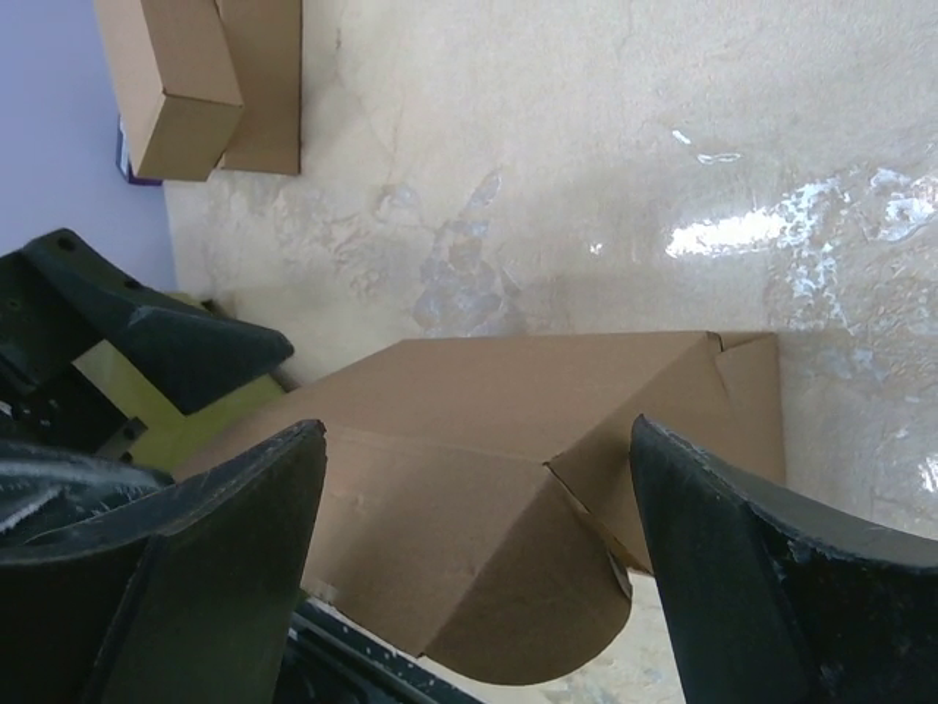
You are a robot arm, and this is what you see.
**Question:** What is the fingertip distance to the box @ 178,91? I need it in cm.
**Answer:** 33.6cm.

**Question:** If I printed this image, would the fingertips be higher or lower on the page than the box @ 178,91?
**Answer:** Lower.

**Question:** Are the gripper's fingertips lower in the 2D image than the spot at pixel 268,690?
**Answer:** No.

